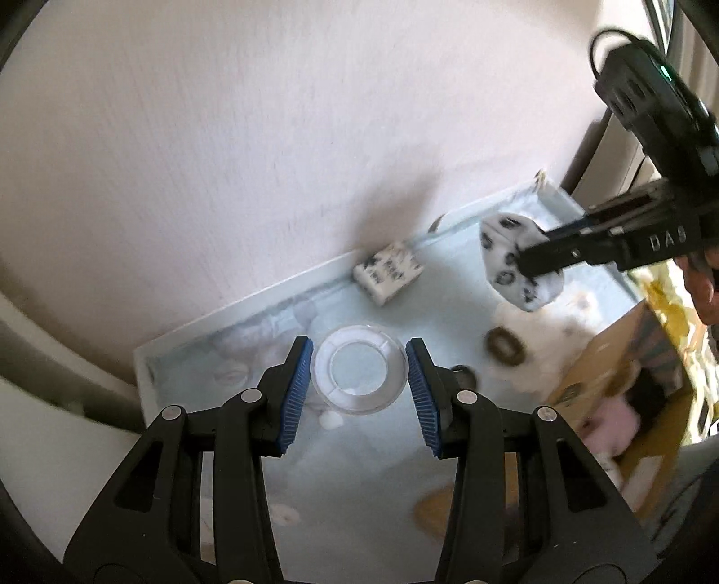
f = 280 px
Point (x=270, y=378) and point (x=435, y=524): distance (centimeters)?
19.9

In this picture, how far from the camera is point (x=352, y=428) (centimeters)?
21.1

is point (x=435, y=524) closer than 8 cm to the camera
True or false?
false

